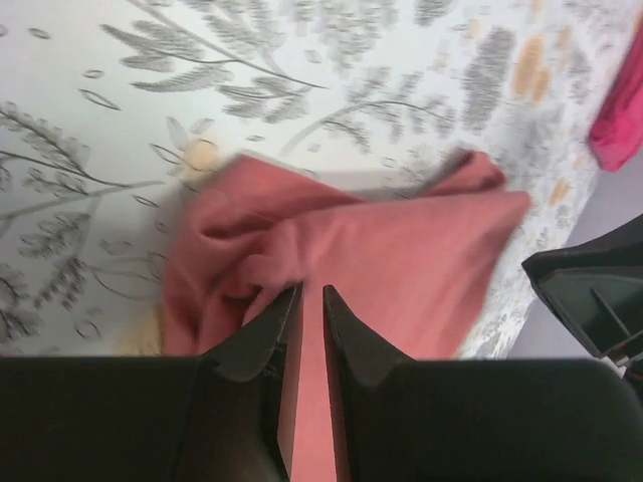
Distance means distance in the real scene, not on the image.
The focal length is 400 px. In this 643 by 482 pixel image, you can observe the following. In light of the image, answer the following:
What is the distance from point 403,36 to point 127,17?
0.384 feet

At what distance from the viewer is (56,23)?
8.6 centimetres

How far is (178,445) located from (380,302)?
18.2 centimetres

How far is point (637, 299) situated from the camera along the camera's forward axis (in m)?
0.25

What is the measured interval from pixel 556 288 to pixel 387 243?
0.411 ft

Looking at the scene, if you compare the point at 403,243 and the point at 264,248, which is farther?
the point at 403,243

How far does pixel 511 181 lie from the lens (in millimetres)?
344

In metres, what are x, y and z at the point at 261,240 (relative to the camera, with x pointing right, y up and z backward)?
(-0.019, 0.002, -0.144)

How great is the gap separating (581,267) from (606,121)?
12.37 inches

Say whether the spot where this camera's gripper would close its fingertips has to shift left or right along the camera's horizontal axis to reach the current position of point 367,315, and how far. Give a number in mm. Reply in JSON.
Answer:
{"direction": "right", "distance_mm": 29}

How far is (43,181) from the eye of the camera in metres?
0.10

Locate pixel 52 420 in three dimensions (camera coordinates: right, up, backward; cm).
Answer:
(-2.1, -1.4, -3.1)

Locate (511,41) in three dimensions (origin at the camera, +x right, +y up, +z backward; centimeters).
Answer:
(12.2, 12.5, -24.0)

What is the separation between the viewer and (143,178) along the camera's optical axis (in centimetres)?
11.4

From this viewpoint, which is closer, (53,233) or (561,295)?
(53,233)

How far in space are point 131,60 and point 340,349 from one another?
0.09 m

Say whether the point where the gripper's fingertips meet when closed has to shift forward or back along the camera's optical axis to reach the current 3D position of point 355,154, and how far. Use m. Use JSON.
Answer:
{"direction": "forward", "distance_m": 0.028}

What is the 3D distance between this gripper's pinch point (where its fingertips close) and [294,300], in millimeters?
24

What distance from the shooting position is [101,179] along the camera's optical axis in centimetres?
10.6

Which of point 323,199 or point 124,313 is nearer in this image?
point 124,313

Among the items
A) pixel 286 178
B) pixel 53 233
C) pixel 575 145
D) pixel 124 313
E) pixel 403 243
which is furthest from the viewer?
pixel 575 145

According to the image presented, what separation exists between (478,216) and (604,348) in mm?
131

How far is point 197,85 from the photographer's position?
0.375 feet

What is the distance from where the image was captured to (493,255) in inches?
11.01

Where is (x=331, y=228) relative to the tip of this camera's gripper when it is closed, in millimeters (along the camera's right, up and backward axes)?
(8, 25, -10)

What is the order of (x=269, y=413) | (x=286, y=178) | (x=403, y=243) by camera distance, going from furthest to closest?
(x=403, y=243)
(x=286, y=178)
(x=269, y=413)

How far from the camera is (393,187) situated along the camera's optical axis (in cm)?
21.1
